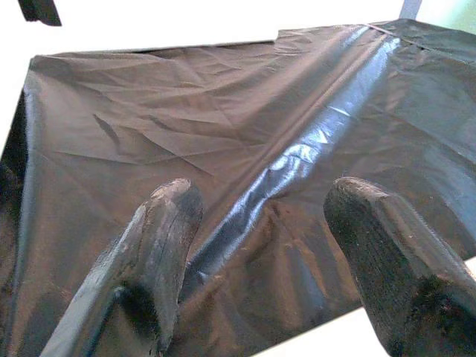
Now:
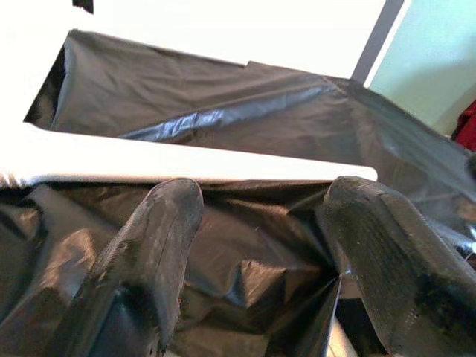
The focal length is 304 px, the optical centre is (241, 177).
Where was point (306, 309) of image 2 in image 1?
out of view
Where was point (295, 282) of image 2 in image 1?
out of view
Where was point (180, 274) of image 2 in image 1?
on the gripper
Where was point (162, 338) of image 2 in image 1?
on the gripper
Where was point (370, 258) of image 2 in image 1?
on the gripper
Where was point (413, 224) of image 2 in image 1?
on the gripper
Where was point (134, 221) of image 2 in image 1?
on the gripper
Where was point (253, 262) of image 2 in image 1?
out of view
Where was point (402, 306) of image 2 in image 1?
on the gripper
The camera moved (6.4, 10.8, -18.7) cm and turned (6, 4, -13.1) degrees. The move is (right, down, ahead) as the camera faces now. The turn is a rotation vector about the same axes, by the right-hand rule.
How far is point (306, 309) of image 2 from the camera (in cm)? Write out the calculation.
Same point in image 1: out of view, so can't triangulate
Depth by eye ≈ 25.3 cm
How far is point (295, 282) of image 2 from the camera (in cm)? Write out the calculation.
Same point in image 1: out of view, so can't triangulate
Depth by eye ≈ 24.7 cm
